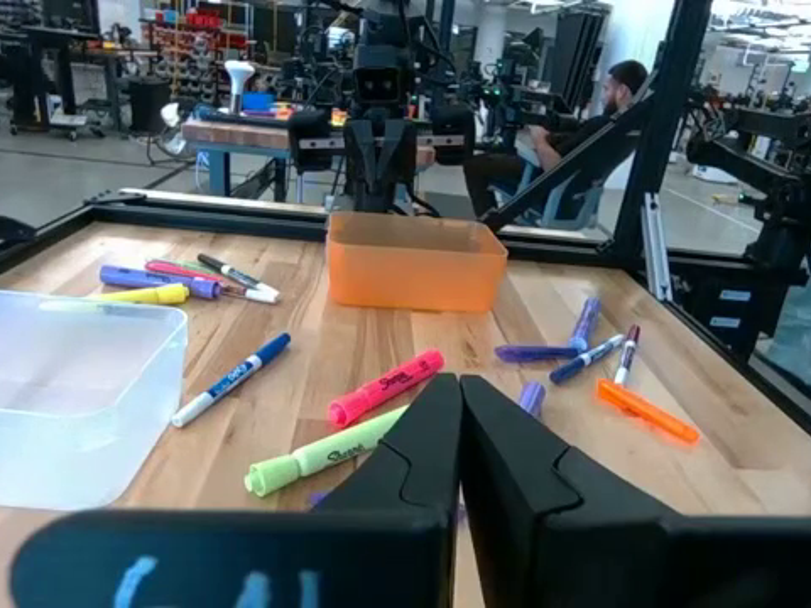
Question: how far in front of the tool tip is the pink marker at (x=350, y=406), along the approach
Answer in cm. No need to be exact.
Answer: Approximately 23 cm.

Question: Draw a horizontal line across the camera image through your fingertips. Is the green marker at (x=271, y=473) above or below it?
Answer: Below.

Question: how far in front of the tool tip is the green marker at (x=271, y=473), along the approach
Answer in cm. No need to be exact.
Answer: Approximately 16 cm.

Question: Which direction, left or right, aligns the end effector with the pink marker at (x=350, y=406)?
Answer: Left.

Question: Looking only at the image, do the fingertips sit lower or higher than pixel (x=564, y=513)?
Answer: Higher.

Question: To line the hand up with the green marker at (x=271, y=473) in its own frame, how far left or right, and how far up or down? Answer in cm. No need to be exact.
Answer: 9 cm to the left, 14 cm down.

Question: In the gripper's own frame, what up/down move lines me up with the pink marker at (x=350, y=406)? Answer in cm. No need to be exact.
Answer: 14 cm down.

